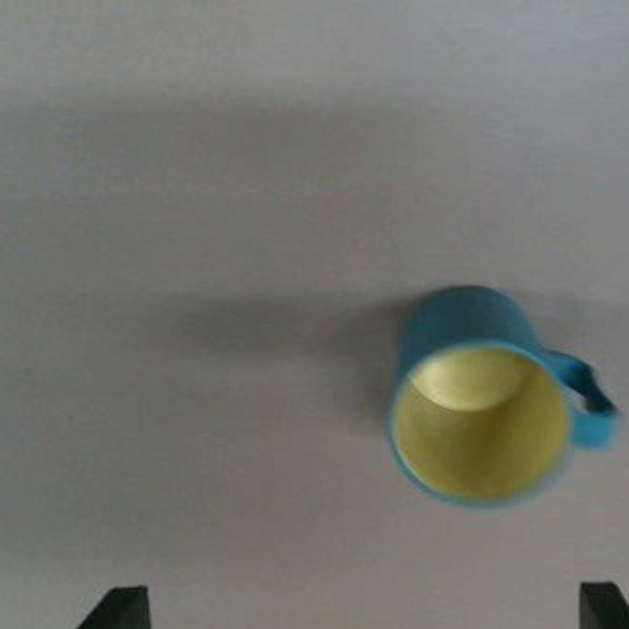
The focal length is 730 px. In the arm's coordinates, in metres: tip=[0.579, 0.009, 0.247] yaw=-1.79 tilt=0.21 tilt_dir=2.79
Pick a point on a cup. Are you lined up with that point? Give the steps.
Cup: pixel (490, 410)
Spot straight below the gripper: (400, 300)
Gap right in the image ≈ 0.049 m
Gap up in the image ≈ -0.061 m
Image right, in the arm's axes = (cos(yaw), sin(yaw)) = (cos(-1.79), sin(-1.79)) = (-0.217, -0.976)
Image up, in the arm's axes = (-sin(yaw), cos(yaw)) = (0.976, -0.217)
Move = gap right · image right + gap up · image up = 0.049 · (-0.217, -0.976) + (-0.061) · (0.976, -0.217) = (-0.070, -0.035) m
Target = tip + move = (0.579, 0.009) + (-0.070, -0.035) = (0.509, -0.026) m
Length of the move = √((-0.070)² + (-0.035)²) = 0.078 m
Lined up (within 0.02 m)? 0.078 ≥ 0.02, so no
